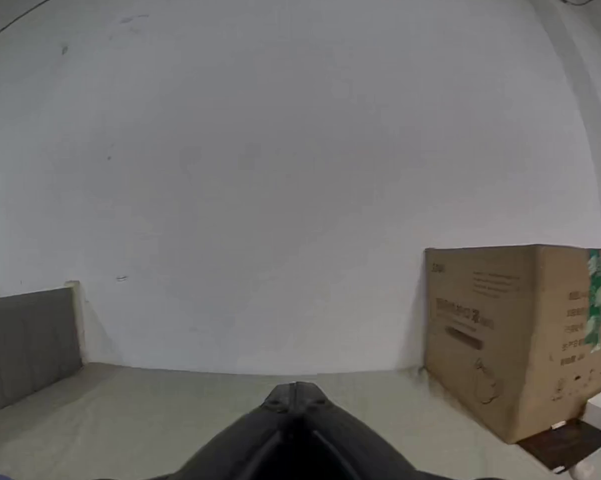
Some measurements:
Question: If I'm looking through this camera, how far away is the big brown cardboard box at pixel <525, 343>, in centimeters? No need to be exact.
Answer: 49 cm

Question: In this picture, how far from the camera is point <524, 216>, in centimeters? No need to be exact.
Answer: 109 cm

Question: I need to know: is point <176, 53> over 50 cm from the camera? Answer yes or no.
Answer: yes

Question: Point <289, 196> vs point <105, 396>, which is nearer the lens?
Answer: point <105, 396>

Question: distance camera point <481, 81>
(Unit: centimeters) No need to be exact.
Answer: 113 cm

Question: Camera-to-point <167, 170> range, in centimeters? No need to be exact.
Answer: 107 cm

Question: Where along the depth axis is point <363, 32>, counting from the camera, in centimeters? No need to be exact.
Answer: 113 cm

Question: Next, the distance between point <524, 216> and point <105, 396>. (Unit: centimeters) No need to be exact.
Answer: 188 cm

